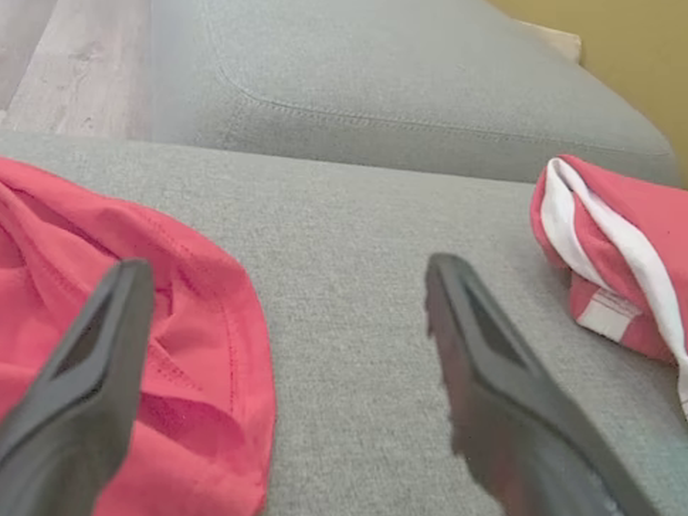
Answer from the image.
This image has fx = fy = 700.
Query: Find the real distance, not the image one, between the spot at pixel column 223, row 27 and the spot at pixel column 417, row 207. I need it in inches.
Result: ~17.4 inches
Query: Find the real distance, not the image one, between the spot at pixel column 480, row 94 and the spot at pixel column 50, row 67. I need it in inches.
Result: ~39.5 inches
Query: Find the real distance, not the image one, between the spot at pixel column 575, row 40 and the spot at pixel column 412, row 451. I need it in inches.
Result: ~38.0 inches
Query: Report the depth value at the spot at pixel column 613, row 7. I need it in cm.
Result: ~100.8 centimeters
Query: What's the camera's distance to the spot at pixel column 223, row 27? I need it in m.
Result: ~0.758 meters
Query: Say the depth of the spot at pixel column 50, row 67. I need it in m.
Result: ~1.366 meters
